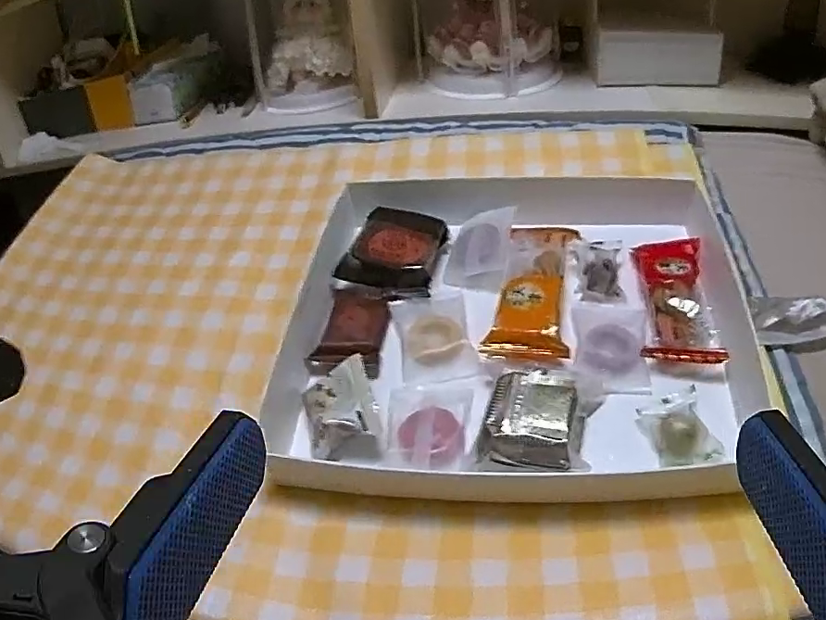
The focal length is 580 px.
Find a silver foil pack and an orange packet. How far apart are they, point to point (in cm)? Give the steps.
Silver foil pack: at (536, 421), depth ≈ 32.6 cm
Orange packet: at (529, 303), depth ≈ 40.5 cm
Difference in the image plane ≈ 6.2 cm
Depth difference = 40.5 - 32.6 = 7.9 cm
Total distance = √(difference in the image plane² + depth difference²) = √(6.2² + 7.9²) = 10.0 cm
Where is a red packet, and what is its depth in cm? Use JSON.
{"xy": [677, 296], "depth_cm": 40.6}
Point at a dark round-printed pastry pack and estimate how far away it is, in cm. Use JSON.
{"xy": [391, 246], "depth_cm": 45.3}
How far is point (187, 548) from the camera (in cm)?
7.2
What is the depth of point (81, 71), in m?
0.72
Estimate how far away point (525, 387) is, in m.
0.34
